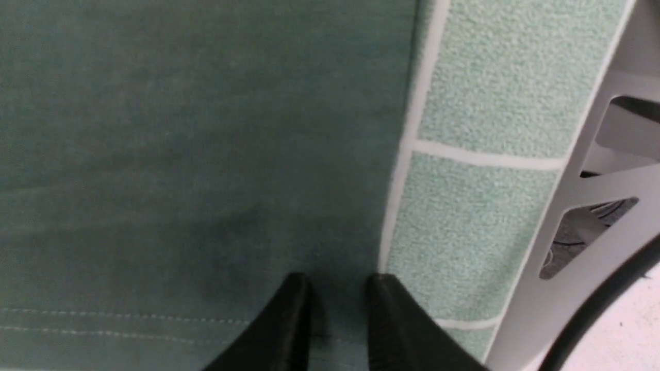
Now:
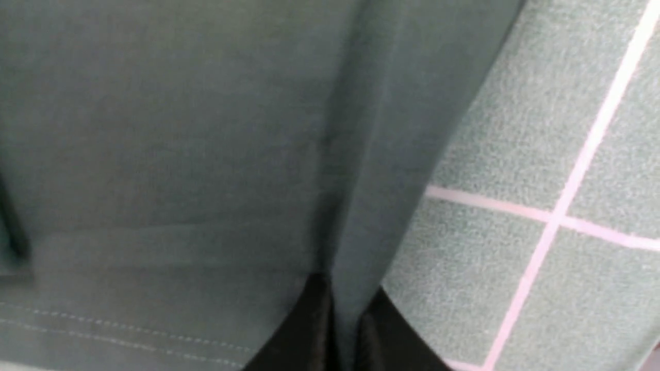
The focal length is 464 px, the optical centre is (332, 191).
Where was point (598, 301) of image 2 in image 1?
[459, 222]
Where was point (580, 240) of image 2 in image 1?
[433, 163]
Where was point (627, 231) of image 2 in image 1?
[473, 148]
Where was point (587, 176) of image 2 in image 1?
[428, 97]
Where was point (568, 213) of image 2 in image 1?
[418, 137]
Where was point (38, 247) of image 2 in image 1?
out of view
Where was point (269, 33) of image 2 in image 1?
out of view
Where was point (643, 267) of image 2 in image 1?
[496, 184]
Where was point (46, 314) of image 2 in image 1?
out of view
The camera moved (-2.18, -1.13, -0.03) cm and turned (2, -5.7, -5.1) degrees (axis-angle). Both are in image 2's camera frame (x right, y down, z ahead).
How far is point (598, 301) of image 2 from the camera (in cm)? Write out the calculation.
In image 1: (459, 222)
Lens distortion: small
With the camera's turn undone = (459, 222) rotated by (-2, 5.7, 5.1) degrees = (506, 253)
Parallax in x = 506 − 598 = -92 px
Pixels from centre = 506 − 332 = 174 px
Depth = (focal length × move right − pixels from centre × move ahead) ÷ parallax = (464 × (-2.18) − 174 × (-0.03)) ÷ (-92) = (-1011.52 − (-5.22)) ÷ (-92) = -1006.3 ÷ (-92) = 10.9 cm
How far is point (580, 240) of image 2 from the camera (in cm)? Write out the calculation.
In image 1: (433, 163)
Lens distortion: small
With the camera's turn undone = (433, 163) rotated by (-2, 5.7, 5.1) degrees = (484, 190)
Parallax in x = 484 − 580 = -96 px
Pixels from centre = 484 − 332 = 152 px
Depth = (focal length × move right − pixels from centre × move ahead) ÷ parallax = (464 × (-2.18) − 152 × (-0.03)) ÷ (-96) = (-1011.52 − (-4.56)) ÷ (-96) = -1006.96 ÷ (-96) = 10.5 cm
